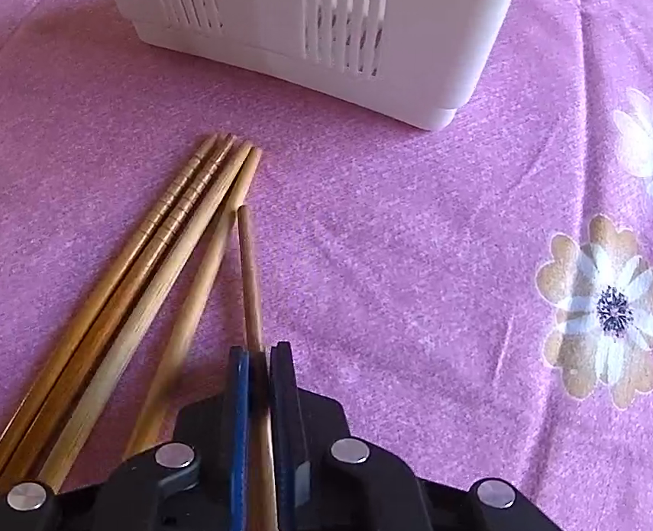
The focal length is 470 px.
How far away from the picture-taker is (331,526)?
0.071 meters

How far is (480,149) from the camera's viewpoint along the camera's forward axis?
0.158 metres

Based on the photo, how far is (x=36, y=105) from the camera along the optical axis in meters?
0.160

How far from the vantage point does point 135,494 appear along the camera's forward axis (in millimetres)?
67

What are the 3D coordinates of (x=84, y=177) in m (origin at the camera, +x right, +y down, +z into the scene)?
(-0.085, -0.031, 0.149)

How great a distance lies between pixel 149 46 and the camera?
0.170 metres

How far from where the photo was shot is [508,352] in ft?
0.441

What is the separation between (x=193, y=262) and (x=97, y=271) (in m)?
0.033

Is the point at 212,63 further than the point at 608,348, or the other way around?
the point at 212,63

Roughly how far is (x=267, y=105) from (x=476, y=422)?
12.5 cm

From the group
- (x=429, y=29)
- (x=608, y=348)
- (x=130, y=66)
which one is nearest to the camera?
(x=429, y=29)

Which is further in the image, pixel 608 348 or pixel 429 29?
pixel 608 348

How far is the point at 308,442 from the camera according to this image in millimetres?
89

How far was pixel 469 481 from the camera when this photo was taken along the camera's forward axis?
4.84 inches

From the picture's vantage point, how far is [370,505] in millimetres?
69

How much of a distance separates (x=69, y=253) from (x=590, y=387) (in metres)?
0.178

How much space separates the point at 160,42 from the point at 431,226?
0.125 metres

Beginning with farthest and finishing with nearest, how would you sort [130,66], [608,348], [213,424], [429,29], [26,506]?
[130,66] → [608,348] → [429,29] → [213,424] → [26,506]

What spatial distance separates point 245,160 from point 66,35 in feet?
0.385

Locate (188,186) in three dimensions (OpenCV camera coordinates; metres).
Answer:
(-0.045, -0.026, 0.147)

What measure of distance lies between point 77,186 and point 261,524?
127mm

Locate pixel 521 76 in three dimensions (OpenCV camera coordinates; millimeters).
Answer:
(82, -75, 171)

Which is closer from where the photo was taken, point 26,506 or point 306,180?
point 26,506
